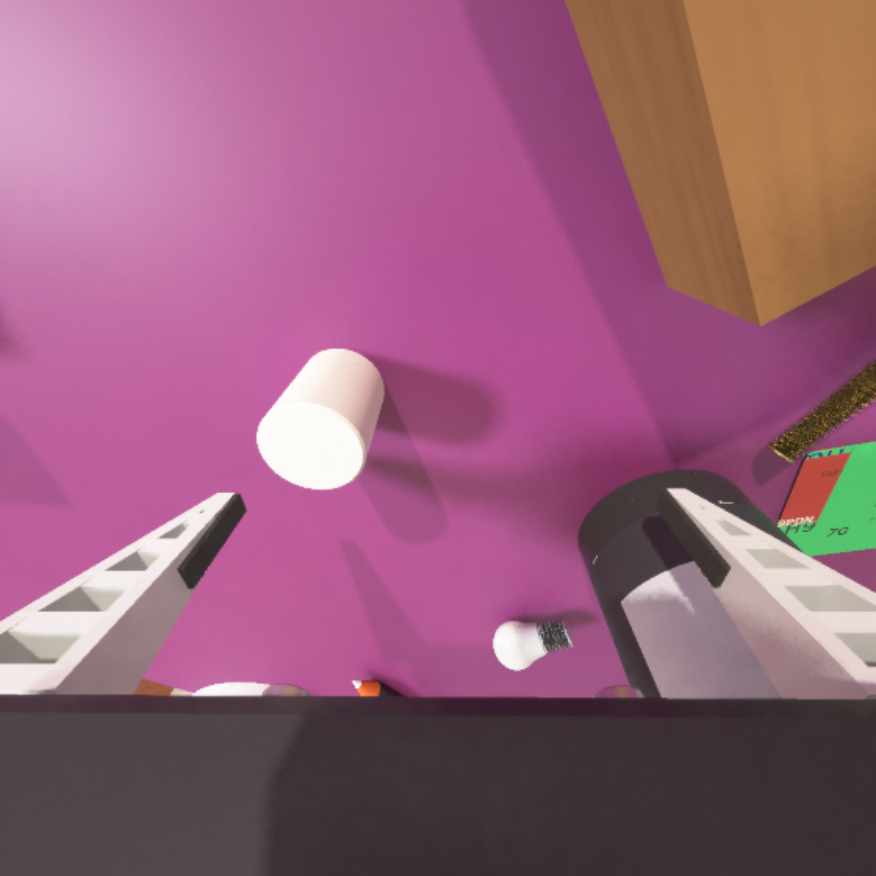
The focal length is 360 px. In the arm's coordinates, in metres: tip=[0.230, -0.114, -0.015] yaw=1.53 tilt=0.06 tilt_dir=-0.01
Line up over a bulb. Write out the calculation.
Bulb: pixel (529, 642)
Going straight down, the gripper lands at: (447, 437)
Error right in the picture ≈ 0.034 m
Error up in the picture ≈ -0.097 m
Picture right, in the arm's axes = (cos(yaw), sin(yaw)) = (cos(1.53), sin(1.53)) = (0.041, 0.999)
Picture up, in the arm's axes = (-sin(yaw), cos(yaw)) = (-0.999, 0.041)
Move = error right · picture right + error up · picture up = 0.034 · (0.041, 0.999) + (-0.097) · (-0.999, 0.041) = (0.098, 0.030) m
Target = tip + move = (0.230, -0.114) + (0.098, 0.030) = (0.328, -0.084) m
Distance to move = √(0.098² + 0.030²) = 0.102 m
Already lined up (within 0.02 m)? 0.102 ≥ 0.02, so no
